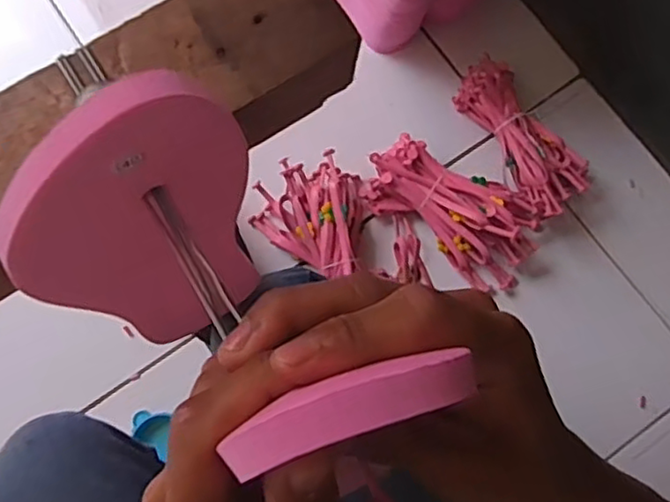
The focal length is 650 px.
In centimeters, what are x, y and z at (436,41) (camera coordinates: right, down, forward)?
(13.5, -27.7, 85.6)

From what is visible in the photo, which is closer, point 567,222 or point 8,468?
point 8,468

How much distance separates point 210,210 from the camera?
9.44 inches

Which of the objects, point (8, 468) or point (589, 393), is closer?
point (8, 468)

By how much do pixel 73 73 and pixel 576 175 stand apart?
0.663m

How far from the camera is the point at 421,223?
0.798m

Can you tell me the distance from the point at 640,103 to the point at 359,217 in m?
0.375

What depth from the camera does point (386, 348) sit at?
7.06 inches

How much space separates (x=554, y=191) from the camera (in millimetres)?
773

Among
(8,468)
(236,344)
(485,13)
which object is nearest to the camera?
(236,344)

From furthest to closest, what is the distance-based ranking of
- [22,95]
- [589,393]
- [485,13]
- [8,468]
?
1. [485,13]
2. [589,393]
3. [8,468]
4. [22,95]

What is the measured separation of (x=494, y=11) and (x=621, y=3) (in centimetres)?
16.9

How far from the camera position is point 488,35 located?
853 mm

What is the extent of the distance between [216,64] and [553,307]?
645mm

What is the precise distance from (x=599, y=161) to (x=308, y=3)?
0.689 m

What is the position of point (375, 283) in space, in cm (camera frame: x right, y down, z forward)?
(1.3, 1.0, 21.0)

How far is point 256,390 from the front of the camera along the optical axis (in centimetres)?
18.1

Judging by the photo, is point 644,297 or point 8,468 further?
point 644,297

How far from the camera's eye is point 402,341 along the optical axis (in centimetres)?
18.1

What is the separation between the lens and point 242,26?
0.816ft

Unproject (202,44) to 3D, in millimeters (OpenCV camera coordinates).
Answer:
(-51, -79, 247)

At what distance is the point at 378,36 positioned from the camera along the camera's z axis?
82.7cm

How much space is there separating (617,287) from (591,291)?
0.032 metres
